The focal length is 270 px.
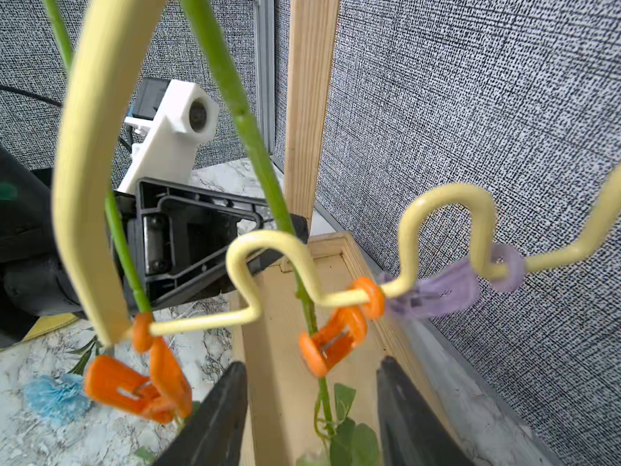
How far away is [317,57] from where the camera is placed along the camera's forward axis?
0.927 feet

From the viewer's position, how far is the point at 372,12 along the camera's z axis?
0.414 meters

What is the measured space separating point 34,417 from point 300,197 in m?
0.425

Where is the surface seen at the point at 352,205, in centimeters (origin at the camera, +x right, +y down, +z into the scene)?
(9.5, -5.9, 60.2)

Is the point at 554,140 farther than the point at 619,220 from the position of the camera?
Yes

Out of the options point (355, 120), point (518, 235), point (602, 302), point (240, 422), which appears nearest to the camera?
point (240, 422)

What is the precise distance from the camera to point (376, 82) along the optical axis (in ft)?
1.478

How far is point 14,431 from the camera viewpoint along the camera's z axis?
0.324 meters

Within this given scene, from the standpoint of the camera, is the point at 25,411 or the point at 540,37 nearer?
the point at 540,37

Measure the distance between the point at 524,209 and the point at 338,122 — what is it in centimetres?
38.4

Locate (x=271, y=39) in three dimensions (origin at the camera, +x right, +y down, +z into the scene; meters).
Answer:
(-0.102, -0.465, 0.675)

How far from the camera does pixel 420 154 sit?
1.364 feet

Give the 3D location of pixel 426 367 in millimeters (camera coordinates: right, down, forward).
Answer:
(183, 197, 422)

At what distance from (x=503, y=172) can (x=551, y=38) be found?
0.125m

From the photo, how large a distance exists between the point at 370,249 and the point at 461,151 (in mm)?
280

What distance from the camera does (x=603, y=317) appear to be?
26.7cm

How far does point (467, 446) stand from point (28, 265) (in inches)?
18.88

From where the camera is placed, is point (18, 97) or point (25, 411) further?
point (18, 97)

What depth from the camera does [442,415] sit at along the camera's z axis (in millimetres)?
319

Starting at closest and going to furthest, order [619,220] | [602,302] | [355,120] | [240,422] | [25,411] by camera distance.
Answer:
1. [240,422]
2. [619,220]
3. [602,302]
4. [25,411]
5. [355,120]

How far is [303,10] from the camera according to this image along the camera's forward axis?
0.830 ft

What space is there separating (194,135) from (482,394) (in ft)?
1.550

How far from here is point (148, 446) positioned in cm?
32.5
